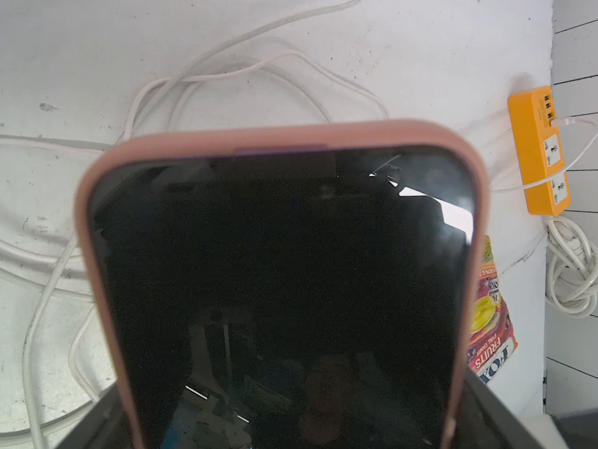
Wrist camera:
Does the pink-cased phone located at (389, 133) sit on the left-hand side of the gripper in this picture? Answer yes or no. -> No.
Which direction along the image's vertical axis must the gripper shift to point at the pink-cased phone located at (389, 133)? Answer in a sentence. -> I'd say up.
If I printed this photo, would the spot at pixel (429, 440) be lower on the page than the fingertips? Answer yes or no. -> Yes.
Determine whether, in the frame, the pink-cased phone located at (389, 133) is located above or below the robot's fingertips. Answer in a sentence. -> In the frame, the pink-cased phone located at (389, 133) is above the robot's fingertips.
